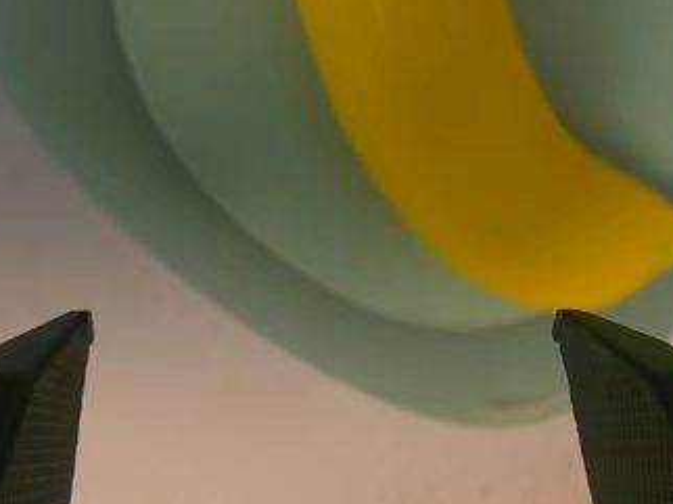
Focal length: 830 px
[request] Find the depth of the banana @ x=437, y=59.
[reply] About 17.4 cm
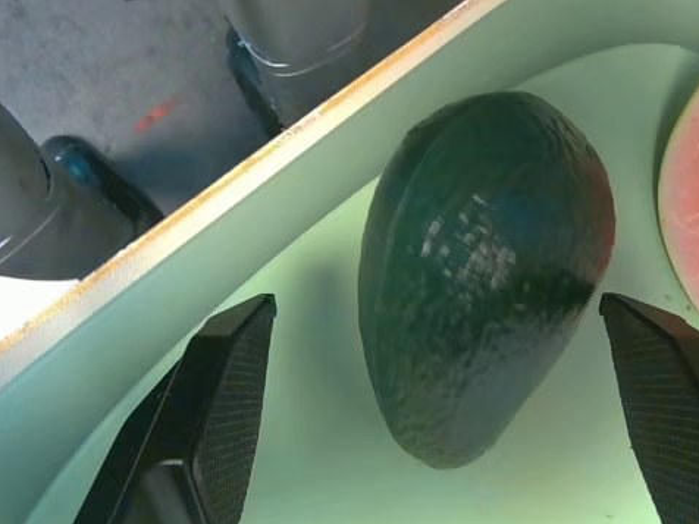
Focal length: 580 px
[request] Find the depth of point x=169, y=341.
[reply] About 15.9 cm
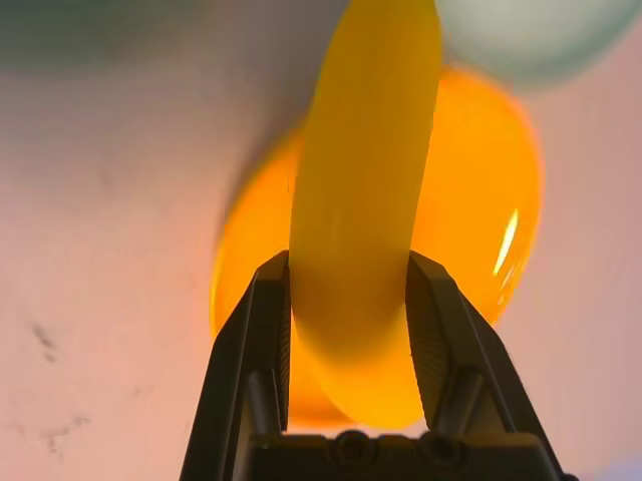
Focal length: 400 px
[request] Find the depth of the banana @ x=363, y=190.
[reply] About 10.2 cm
